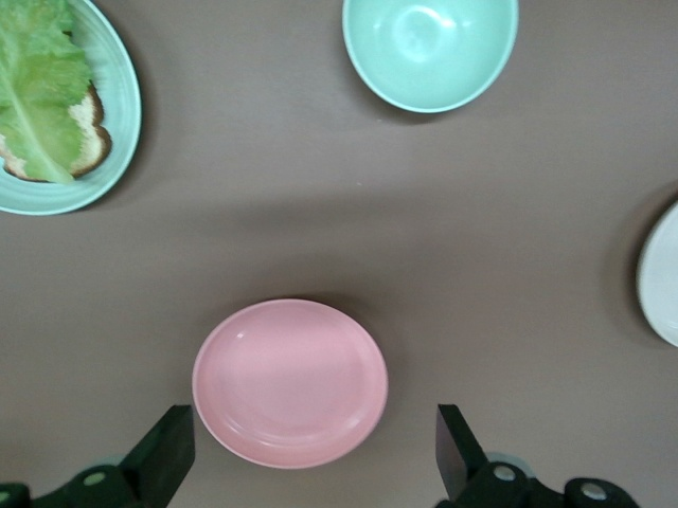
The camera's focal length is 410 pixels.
Before approaching the mint green bowl at column 427, row 55, the arm must first move 3 inches right and 9 inches up.
The arm's lateral step to align the jaws with the plate at column 290, row 383 is 2 inches left.
Counting only the direction the gripper points, the mint green bowl at column 427, row 55 is ahead of the jaw tips by 8 inches.
The forward offset of the plate at column 290, row 383 from the gripper's fingertips along the approach axis is 11 inches.
